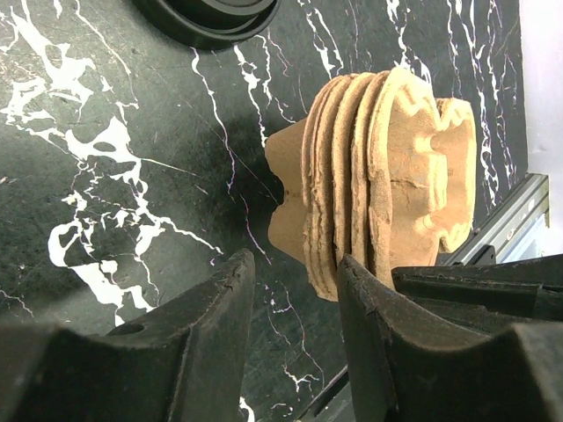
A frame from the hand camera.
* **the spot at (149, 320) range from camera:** 8.2 centimeters
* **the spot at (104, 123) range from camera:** 18.6 centimeters
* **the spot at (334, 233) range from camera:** 14.9 centimeters
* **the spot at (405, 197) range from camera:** 21.1 centimeters
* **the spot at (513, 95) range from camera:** 46.0 centimeters
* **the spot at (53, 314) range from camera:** 18.3 centimeters
